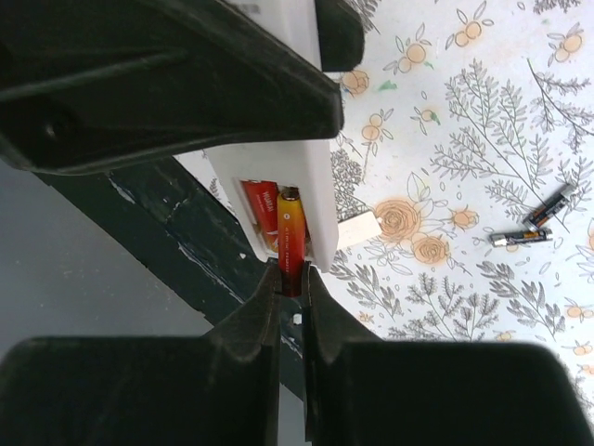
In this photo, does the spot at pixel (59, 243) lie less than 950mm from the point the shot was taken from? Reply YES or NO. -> YES
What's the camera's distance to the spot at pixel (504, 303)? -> It's 325mm away.
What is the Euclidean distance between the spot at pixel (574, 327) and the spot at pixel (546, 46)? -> Roughly 242mm in a straight line.
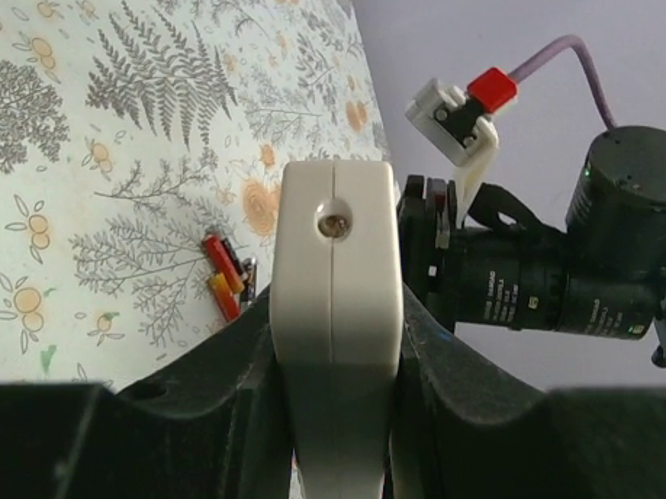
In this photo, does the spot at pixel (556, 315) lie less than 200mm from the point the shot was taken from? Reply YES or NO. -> NO
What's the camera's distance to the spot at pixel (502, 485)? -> It's 48mm away.
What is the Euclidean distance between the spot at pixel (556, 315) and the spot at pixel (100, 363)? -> Roughly 237mm in a straight line.
